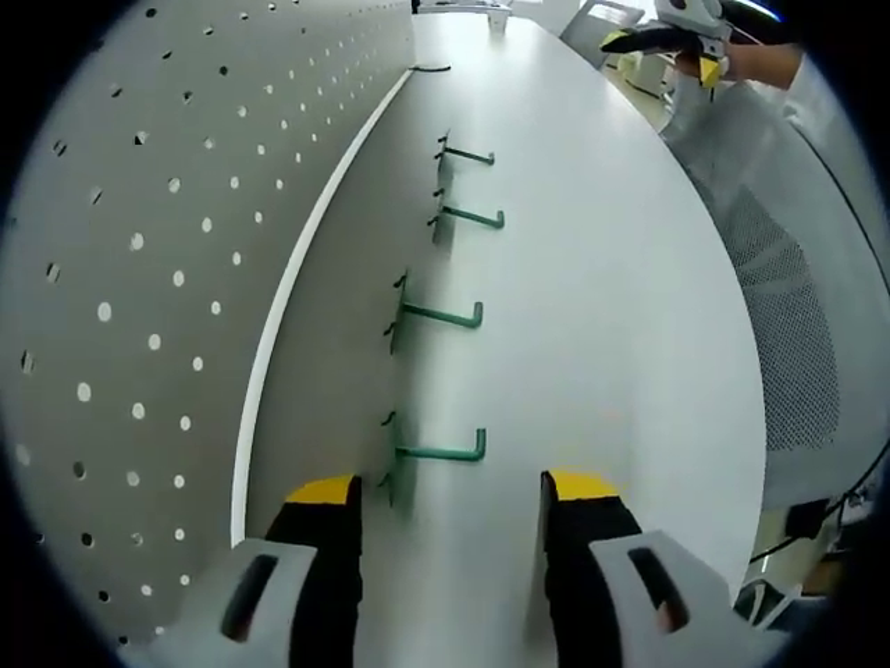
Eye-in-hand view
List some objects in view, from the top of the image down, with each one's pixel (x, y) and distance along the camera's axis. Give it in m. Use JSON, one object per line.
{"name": "green metal hook", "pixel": [476, 320], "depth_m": 0.148}
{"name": "green metal hook", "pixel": [479, 452], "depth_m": 0.125}

